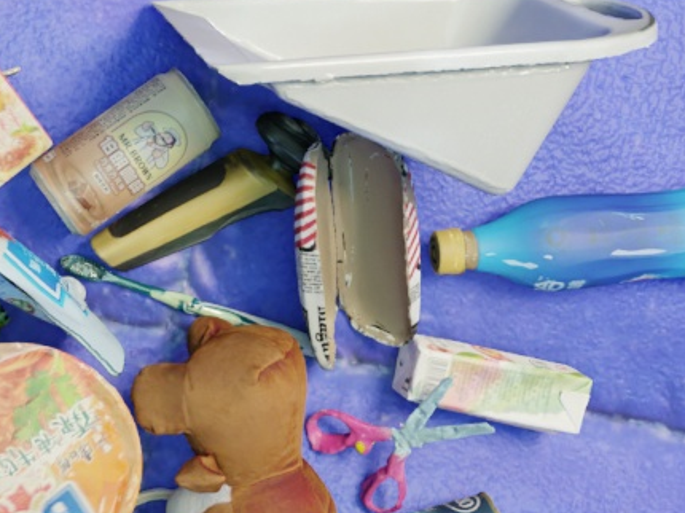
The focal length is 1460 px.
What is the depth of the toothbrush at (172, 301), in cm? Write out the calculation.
Edges: (58, 259), (310, 344)
Physical size parallel to the image plane ~ 17.8 cm
Apparent size = sqrt((310 - 58)**2 + (344 - 259)**2) = 266 px
Depth = focal length * physical size / apparent size = 1460 * 17.8 / 266 = 97.7 cm
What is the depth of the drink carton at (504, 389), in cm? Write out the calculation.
Edges: (396, 363), (588, 404)
Physical size parallel to the image plane ~ 13.2 cm
Apparent size = sqrt((588 - 396)**2 + (404 - 363)**2) = 196 px
Depth = focal length * physical size / apparent size = 1460 * 13.2 / 196 = 98.3 cm
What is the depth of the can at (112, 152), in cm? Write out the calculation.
Edges: (51, 206), (201, 100)
Physical size parallel to the image plane ~ 11.9 cm
Apparent size = sqrt((201 - 51)**2 + (206 - 100)**2) = 184 px
Depth = focal length * physical size / apparent size = 1460 * 11.9 / 184 = 94.4 cm
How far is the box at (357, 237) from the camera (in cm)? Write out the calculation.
Edges: (318, 142), (332, 367)
Physical size parallel to the image plane ~ 14.4 cm
Apparent size = sqrt((332 - 318)**2 + (367 - 142)**2) = 225 px
Depth = focal length * physical size / apparent size = 1460 * 14.4 / 225 = 93.4 cm
